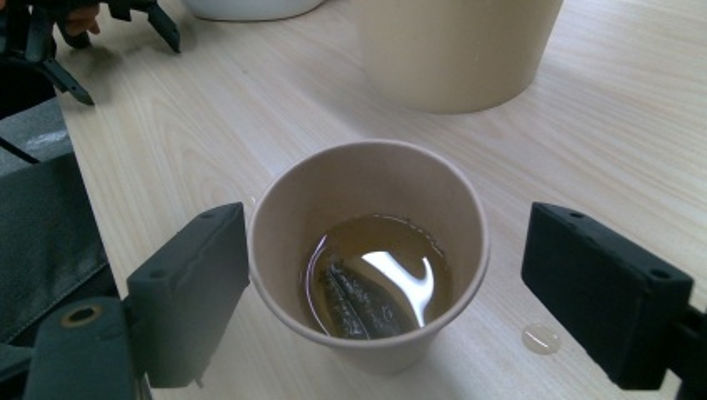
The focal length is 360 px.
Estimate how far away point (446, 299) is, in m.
0.134
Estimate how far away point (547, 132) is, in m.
0.233
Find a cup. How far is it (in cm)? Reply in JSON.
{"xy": [367, 250], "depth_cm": 14.9}
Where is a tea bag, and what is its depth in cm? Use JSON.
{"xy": [359, 295], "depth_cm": 13.8}
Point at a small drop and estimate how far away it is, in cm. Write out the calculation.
Position in the image: (539, 339)
Opposite edges: (522, 339), (559, 339)
Apparent span = 559 − 522 = 37 px
Real span ≈ 1.6 cm
Depth = focal length × real span ÷ apparent span = 360 × 1.6 ÷ 37 = 15.6 cm
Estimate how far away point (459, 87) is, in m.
0.237
